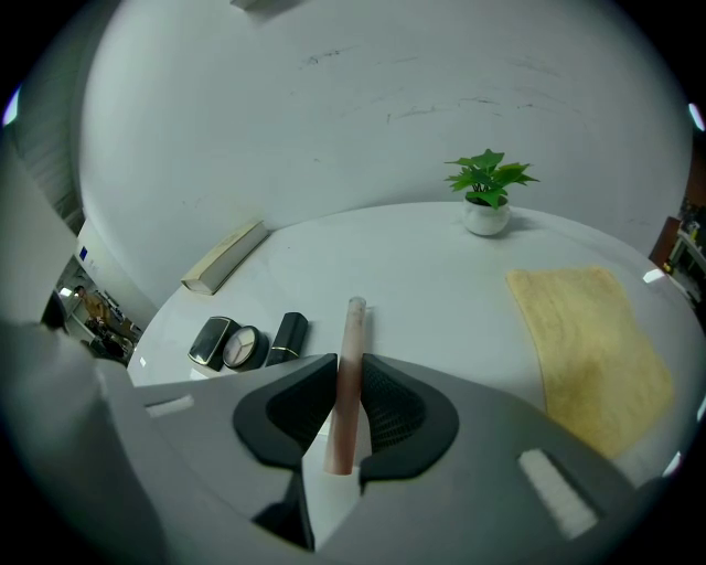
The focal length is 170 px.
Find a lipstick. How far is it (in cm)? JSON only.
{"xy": [289, 336], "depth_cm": 13.3}
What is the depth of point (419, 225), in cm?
23.6
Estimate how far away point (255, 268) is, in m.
0.30
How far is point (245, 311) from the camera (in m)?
0.21
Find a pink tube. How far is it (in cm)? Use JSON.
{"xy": [351, 353], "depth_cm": 11.6}
